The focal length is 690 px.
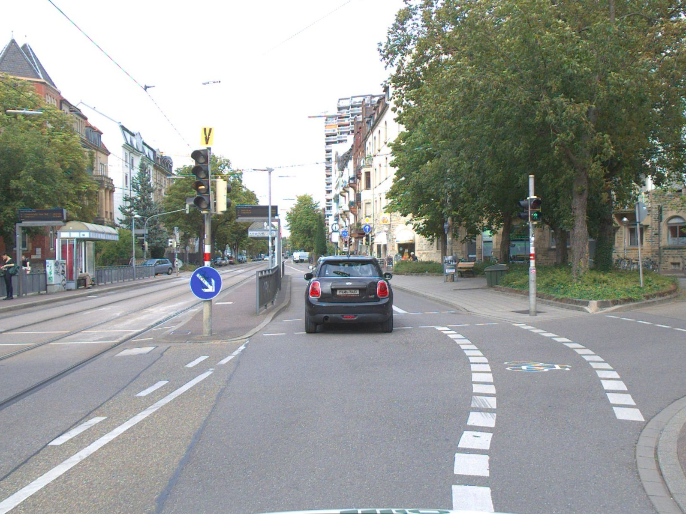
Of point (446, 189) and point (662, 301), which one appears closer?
point (662, 301)

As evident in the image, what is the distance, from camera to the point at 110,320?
17682 mm

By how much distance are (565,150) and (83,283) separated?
24129 millimetres

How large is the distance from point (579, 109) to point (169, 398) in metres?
15.0

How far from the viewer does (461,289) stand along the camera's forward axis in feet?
88.6

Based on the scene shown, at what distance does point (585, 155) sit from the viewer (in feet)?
69.5

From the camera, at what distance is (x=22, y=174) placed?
48.7 m

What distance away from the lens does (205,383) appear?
8.23 m

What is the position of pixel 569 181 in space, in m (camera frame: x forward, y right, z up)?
(23.30, 7.68, 2.45)

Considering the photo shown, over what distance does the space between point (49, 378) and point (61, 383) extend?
586mm

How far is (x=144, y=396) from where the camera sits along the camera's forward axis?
7659 mm

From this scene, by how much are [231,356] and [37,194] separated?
40.4 meters

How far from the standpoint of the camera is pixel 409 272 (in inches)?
1761

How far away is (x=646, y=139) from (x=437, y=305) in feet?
29.7

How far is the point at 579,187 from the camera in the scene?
69.9 feet

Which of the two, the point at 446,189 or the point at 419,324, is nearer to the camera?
the point at 419,324

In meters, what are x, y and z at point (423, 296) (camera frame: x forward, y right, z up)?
(26.25, 3.08, -1.42)

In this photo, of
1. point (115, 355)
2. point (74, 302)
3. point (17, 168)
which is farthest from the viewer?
point (17, 168)

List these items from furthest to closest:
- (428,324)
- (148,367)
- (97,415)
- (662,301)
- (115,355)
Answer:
(662,301) > (428,324) > (115,355) > (148,367) > (97,415)

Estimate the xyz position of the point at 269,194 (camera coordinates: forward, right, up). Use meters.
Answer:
(22.44, -2.37, 1.93)

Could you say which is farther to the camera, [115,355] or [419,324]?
[419,324]

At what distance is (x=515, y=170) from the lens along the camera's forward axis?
24.0 metres

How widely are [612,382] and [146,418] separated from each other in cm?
528
